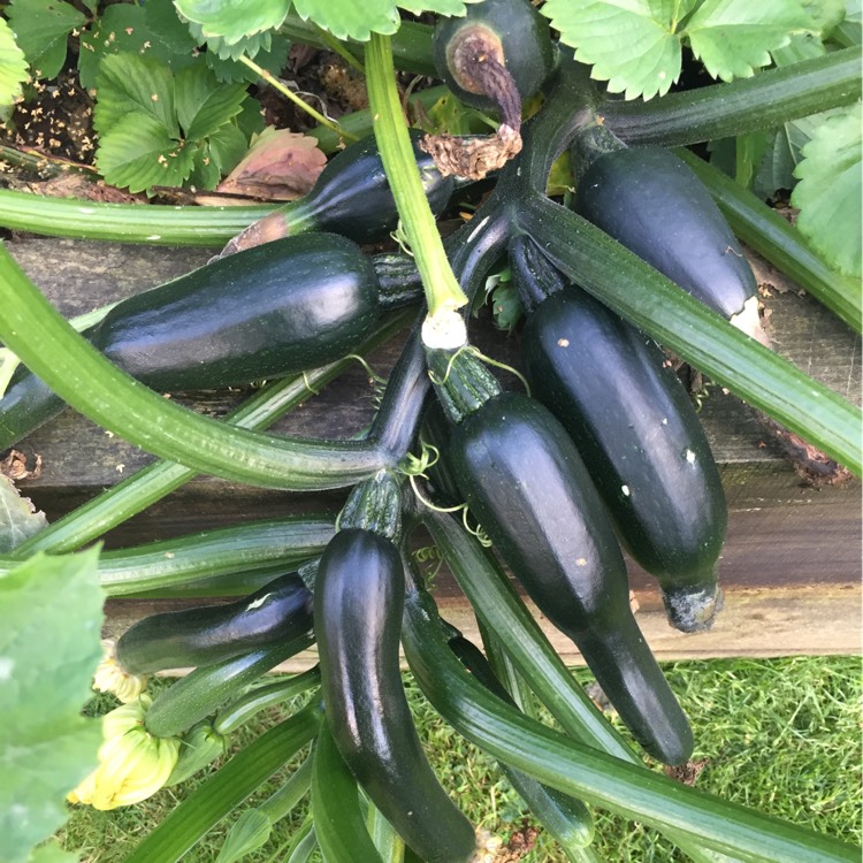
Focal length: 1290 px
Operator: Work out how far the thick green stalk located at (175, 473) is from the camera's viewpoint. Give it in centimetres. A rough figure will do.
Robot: Approx. 61 centimeters
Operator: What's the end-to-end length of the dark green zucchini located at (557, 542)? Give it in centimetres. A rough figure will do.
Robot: Approx. 21 centimeters
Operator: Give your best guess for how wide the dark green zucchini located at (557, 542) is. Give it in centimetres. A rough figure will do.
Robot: Approx. 5 centimeters
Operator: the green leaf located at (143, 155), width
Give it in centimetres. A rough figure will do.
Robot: Approx. 5 centimeters
